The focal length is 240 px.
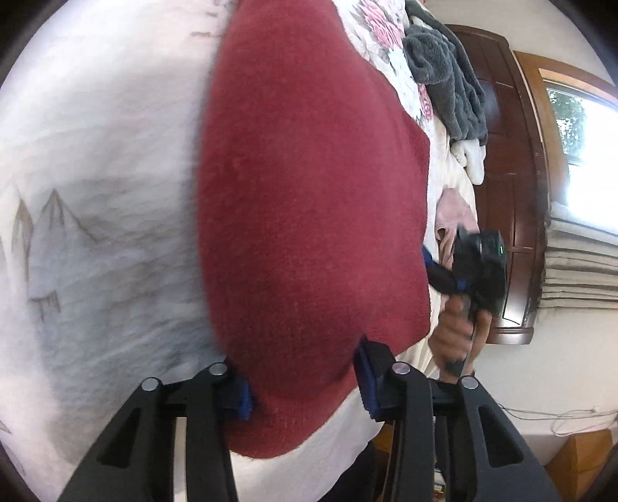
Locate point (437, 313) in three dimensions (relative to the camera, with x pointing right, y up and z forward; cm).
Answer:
(38.1, -15.0, 61.7)

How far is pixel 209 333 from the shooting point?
97mm

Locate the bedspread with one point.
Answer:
(97, 155)

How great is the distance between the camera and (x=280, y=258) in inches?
3.40

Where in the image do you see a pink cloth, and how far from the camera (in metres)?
[456,209], 0.555 metres

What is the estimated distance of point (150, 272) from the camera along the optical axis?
73 millimetres

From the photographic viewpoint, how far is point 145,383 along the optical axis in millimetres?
60

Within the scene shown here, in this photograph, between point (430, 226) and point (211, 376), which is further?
point (430, 226)

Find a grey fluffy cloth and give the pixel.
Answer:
[448, 81]

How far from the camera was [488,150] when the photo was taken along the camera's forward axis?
0.757m

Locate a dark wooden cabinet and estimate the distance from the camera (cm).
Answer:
[502, 193], 77.0 cm

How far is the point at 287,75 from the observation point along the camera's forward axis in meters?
0.080

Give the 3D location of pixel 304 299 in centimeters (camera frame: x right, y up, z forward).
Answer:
(-0.1, -1.4, 9.0)

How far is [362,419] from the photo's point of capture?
0.286m

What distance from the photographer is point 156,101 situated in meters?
0.063

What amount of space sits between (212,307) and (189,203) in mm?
43

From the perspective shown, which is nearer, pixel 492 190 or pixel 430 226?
pixel 430 226

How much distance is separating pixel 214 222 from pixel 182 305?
36 mm

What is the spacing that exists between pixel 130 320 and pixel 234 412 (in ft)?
0.161

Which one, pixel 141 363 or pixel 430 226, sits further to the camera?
pixel 430 226

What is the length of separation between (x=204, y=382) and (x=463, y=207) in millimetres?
730
